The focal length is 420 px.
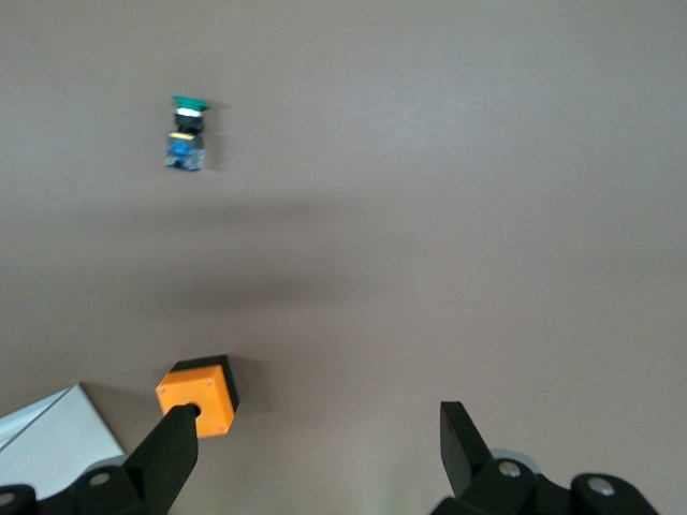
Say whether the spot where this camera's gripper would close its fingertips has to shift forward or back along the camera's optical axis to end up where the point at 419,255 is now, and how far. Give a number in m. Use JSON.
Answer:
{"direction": "forward", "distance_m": 0.359}

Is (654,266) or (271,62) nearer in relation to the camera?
(271,62)

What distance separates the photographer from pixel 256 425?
584 millimetres

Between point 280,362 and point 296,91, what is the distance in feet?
1.126

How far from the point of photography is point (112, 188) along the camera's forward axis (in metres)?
0.504

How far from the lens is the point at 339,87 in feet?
1.559

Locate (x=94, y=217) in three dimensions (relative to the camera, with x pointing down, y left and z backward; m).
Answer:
(-0.052, 0.312, -0.512)

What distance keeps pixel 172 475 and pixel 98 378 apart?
1.738ft

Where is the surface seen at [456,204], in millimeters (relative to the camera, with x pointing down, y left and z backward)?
(-67, -135, -507)

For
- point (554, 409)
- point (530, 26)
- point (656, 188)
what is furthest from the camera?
point (554, 409)

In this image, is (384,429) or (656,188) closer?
(656,188)

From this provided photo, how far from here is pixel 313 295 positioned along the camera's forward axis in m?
0.536

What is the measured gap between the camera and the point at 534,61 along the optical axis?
1.532 ft

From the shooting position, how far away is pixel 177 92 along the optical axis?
0.478m

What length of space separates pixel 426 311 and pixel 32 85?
54.3 cm

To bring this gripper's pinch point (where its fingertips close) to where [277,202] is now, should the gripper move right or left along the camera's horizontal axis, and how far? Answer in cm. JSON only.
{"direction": "left", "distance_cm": 7.3}

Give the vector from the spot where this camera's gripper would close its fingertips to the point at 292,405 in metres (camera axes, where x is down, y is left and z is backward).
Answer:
(0.143, 0.064, -0.412)

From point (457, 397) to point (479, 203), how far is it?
0.268 m

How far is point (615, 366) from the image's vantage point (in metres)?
0.560

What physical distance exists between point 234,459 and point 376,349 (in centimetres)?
26.8

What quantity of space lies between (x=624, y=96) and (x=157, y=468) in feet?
1.887

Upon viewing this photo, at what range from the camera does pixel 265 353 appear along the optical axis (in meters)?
0.556

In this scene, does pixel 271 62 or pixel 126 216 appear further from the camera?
pixel 126 216

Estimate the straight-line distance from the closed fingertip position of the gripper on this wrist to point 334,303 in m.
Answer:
0.375

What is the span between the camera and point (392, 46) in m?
0.464

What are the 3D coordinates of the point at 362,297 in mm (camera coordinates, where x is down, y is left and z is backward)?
(50, -21, -537)

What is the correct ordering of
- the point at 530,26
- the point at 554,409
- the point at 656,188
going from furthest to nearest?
1. the point at 554,409
2. the point at 656,188
3. the point at 530,26
